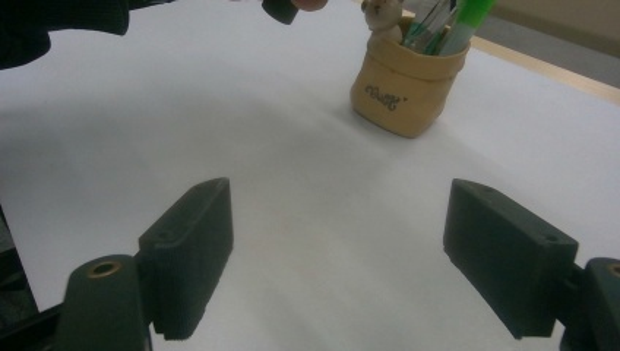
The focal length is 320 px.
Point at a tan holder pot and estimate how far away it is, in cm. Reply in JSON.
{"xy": [401, 87], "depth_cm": 25.0}
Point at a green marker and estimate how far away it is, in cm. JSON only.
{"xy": [473, 21], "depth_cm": 23.0}
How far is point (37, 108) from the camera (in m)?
0.284
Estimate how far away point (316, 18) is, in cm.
45.8
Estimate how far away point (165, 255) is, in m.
0.065
